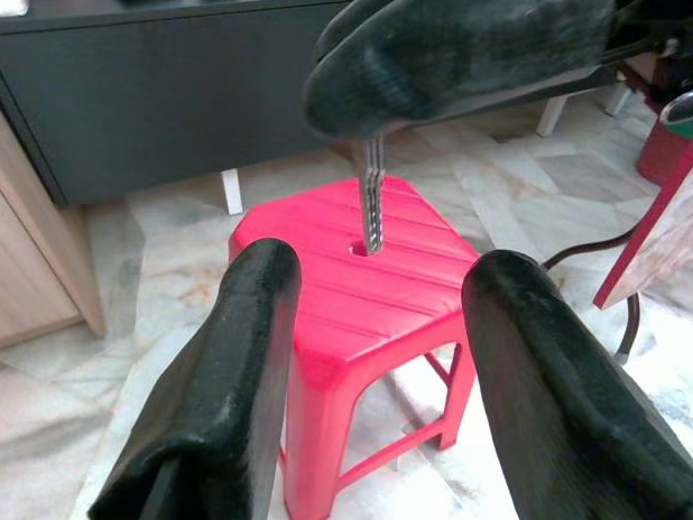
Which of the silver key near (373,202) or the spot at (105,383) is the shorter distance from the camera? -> silver key near (373,202)
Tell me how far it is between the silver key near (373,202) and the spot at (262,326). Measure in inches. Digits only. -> 2.7
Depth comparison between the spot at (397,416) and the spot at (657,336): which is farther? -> spot at (657,336)
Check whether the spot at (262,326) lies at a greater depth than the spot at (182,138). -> nope
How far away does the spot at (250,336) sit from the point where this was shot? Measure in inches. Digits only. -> 2.6
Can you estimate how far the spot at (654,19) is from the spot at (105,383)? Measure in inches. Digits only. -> 40.2
